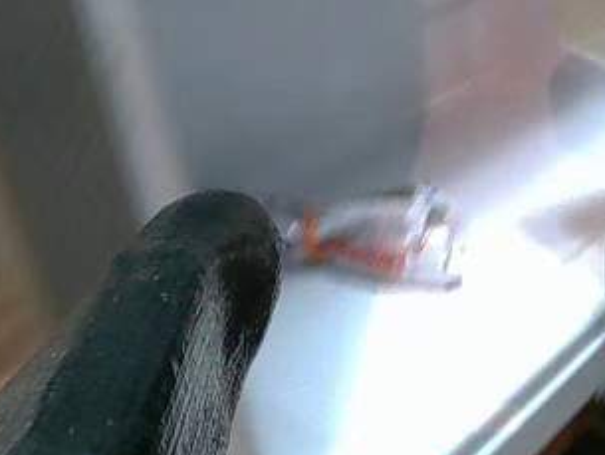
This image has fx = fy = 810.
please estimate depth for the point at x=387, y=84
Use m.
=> Roughly 0.478m.
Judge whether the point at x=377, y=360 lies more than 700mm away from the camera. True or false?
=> False.
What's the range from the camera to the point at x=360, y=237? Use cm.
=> Roughly 33.4cm.
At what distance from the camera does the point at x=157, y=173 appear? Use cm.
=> Roughly 15.0cm.
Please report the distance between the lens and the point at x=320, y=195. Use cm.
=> Roughly 42.0cm.
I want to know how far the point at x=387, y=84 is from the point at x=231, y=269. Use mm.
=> Roughly 408mm.
